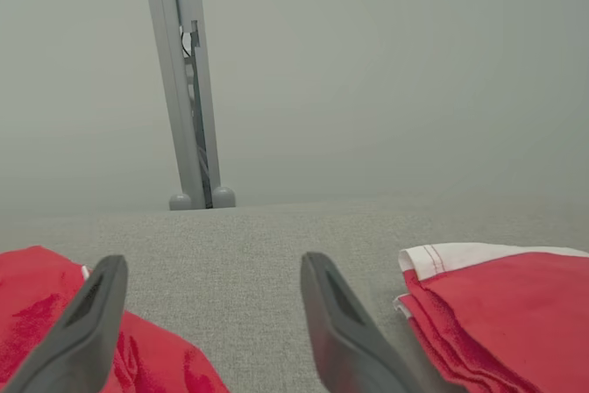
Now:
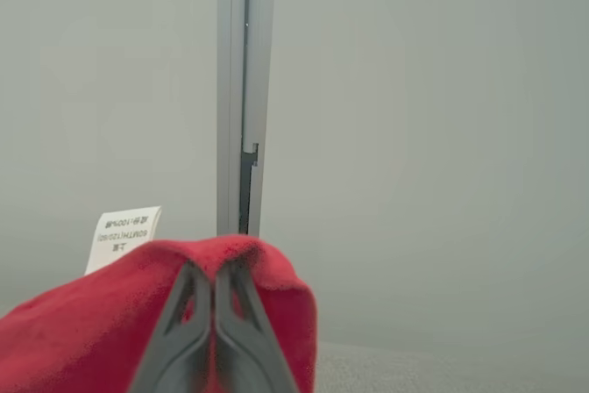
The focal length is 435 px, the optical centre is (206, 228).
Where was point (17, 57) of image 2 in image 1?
out of view
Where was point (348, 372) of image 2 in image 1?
[306, 219]
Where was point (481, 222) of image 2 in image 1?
[434, 73]
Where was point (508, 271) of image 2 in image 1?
[465, 121]
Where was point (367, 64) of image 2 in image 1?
out of view
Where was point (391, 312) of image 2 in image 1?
[356, 183]
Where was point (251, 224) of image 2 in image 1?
[206, 114]
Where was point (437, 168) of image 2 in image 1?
[384, 22]
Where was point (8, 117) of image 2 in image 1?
out of view
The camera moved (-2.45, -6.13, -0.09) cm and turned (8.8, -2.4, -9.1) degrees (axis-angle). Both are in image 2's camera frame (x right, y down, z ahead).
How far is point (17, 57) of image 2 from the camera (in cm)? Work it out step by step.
In image 1: out of view, so can't triangulate
Estimated depth ≈ 65.2 cm
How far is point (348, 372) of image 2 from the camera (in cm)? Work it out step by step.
In image 1: (306, 219)
Lens distortion: small
Without the rotation = (306, 219) rotated by (-8.8, 2.4, 9.1) degrees = (321, 304)
Disparity in y = 304 - 372 = -68 px
Pixels from centre = 304 - 228 = 76 px
Depth = (focal length * move down - pixels from centre * move ahead) / disparity = (435 * (-6.13) - 76 * (-0.09)) / (-68) = (-2666.55 - (-6.84)) / (-68) = -2659.71 / (-68) = 39.1 cm
